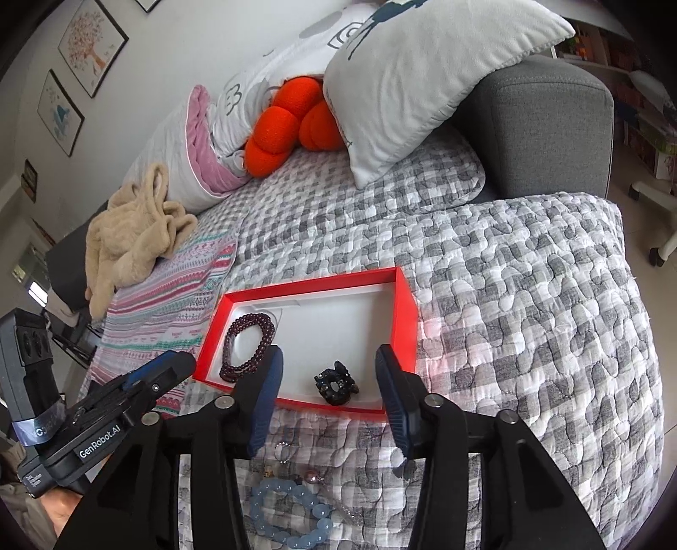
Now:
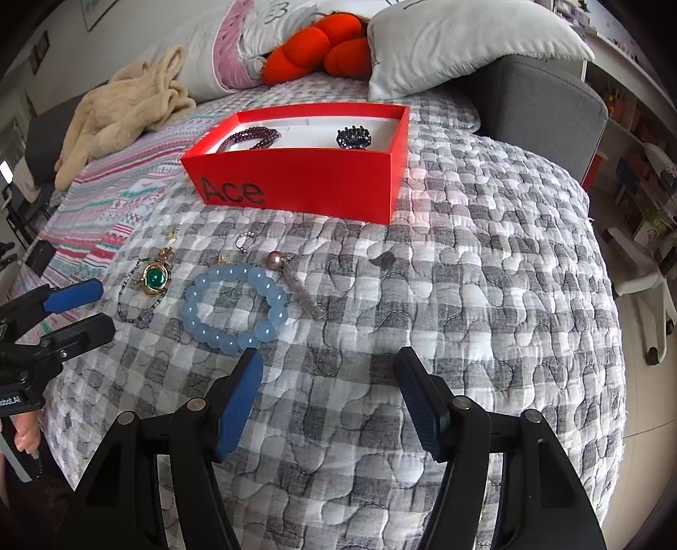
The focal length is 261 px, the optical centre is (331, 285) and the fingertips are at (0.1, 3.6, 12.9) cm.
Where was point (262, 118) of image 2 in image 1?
[252, 298]
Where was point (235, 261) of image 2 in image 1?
[279, 473]
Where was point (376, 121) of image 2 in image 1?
[368, 293]
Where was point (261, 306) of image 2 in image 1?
[311, 514]
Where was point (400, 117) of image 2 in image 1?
[393, 279]
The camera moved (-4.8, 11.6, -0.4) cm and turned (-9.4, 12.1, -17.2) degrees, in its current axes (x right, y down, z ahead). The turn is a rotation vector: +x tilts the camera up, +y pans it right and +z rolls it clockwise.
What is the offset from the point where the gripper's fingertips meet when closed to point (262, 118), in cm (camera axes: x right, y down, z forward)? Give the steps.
Match in image 1: (252, 298)
Lens distortion: too large to triangulate
Depth ≈ 22.1 cm
Right of the camera ≈ -7.1 cm
Down from the camera ≈ -17.3 cm
Offset = (right, down, depth) - fingertips = (-7.1, -17.3, 22.1) - (0.1, 3.6, 12.9) = (-7.2, -20.9, 9.2) cm
Between the fingers? no
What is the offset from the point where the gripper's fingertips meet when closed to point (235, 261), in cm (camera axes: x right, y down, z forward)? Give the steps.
Match in image 1: (279, 473)
Lens distortion: too large to triangulate
Depth ≈ 17.7 cm
Right of the camera ≈ -6.9 cm
Down from the camera ≈ -1.7 cm
Offset = (right, down, depth) - fingertips = (-6.9, -1.7, 17.7) - (0.1, 3.6, 12.9) = (-7.0, -5.3, 4.8) cm
Between the fingers? no
